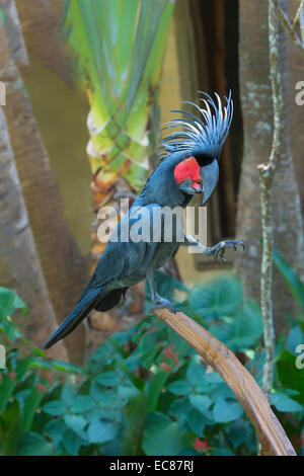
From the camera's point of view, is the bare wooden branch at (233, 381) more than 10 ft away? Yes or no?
No.
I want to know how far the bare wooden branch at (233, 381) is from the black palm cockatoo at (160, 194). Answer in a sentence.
The straight-line distance between the bare wooden branch at (233, 381) and the black palm cockatoo at (160, 194) is 1.2 ft.
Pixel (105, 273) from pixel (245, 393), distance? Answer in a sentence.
Going straight from pixel (105, 273) to pixel (245, 393) covers 1.1 ft.
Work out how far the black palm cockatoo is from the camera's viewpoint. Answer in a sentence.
The black palm cockatoo appears at a camera distance of 5.1 ft.
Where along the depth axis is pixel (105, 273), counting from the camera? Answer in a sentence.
Pixel (105, 273) has a depth from the camera of 5.2 ft.
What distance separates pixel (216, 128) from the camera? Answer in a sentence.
Looking through the camera, pixel (216, 128) is about 4.9 ft away.
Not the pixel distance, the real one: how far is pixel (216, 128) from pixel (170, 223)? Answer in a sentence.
Measured in 3D, the distance from pixel (216, 128) to pixel (170, 223) is 0.6 ft.
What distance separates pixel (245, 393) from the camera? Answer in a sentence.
The distance from the camera to pixel (245, 393) is 5.2 ft.
